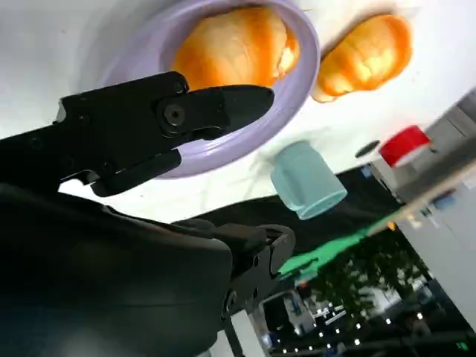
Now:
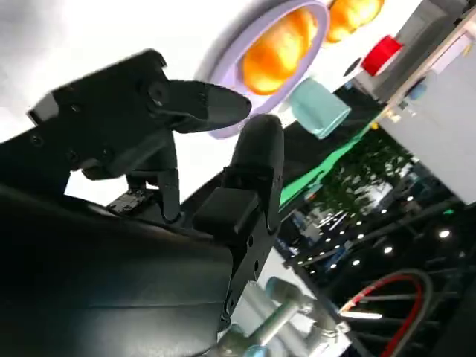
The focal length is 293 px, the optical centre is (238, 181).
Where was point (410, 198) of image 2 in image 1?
[420, 316]
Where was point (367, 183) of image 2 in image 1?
[374, 285]
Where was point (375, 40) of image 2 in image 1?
[400, 127]
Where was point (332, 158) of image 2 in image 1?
[332, 247]
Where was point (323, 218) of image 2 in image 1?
[320, 308]
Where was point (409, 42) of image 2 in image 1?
[443, 150]
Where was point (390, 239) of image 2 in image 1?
[389, 355]
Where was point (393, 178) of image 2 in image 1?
[403, 287]
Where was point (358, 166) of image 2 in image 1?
[369, 263]
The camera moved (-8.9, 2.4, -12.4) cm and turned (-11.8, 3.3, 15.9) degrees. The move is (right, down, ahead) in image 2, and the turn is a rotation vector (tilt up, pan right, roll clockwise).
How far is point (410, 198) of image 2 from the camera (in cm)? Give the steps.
Match in image 1: (420, 316)
Lens distortion: small
Without the rotation = (420, 316) rotated by (11.8, -3.3, -15.9) degrees = (408, 199)
Shift in x = 408 - 410 = -2 px, too small to triangulate
Depth ≈ 433.3 cm
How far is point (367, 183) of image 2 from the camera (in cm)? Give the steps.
Match in image 1: (374, 285)
Lens distortion: small
Without the rotation = (374, 285) rotated by (11.8, -3.3, -15.9) degrees = (363, 184)
Shift in x = 363 - 367 = -4 px, too small to triangulate
Depth ≈ 409.7 cm
